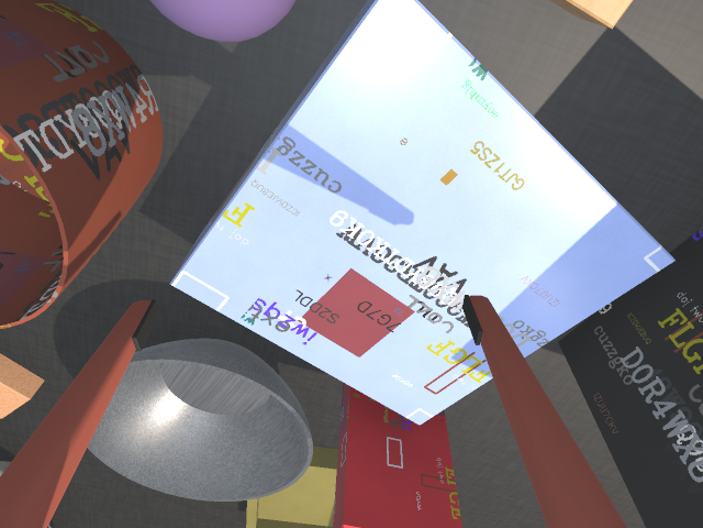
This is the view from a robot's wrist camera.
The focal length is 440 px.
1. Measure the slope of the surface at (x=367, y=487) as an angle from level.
90 degrees
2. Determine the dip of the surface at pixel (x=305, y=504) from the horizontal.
0 degrees
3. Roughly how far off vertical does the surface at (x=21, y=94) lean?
1 degree
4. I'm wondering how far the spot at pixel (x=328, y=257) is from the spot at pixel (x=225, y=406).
18.2 cm
